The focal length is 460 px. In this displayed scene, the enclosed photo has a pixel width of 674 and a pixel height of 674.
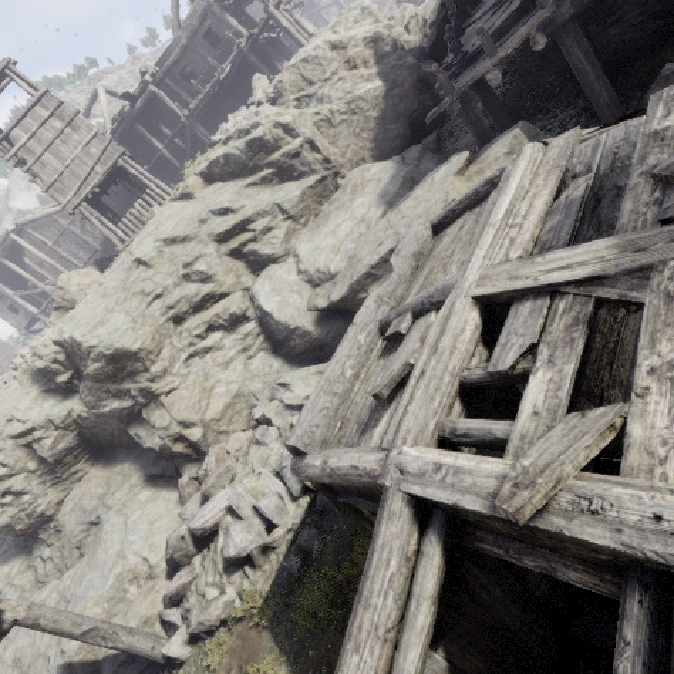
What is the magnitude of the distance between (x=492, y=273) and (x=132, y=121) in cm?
2613

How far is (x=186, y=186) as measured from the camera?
1594 cm

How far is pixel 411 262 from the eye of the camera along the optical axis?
7.35 m

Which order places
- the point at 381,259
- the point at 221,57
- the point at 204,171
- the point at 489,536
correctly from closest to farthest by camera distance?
the point at 489,536 < the point at 381,259 < the point at 204,171 < the point at 221,57

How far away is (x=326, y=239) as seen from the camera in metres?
13.7

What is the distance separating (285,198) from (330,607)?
11787 millimetres

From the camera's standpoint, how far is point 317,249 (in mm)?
13610

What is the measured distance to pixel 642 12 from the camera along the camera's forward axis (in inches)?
414

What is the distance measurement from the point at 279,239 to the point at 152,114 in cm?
1808

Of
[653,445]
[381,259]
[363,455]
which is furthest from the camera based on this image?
[381,259]

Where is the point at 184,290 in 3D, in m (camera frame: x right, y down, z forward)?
(-4.72, -1.44, 13.71)

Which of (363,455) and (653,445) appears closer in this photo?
(653,445)

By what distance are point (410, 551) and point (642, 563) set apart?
1710mm

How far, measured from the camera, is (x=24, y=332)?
38109mm

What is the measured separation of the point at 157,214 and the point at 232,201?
423 cm

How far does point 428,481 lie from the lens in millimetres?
3771

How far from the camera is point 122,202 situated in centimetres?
2942

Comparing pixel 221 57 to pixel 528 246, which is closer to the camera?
pixel 528 246

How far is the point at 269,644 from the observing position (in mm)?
8599

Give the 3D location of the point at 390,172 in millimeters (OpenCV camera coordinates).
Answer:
(1776, -5599, 15375)

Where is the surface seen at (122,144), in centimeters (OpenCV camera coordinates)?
(-1333, -1200, 2723)

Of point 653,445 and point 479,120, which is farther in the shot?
point 479,120

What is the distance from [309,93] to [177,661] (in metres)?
18.2
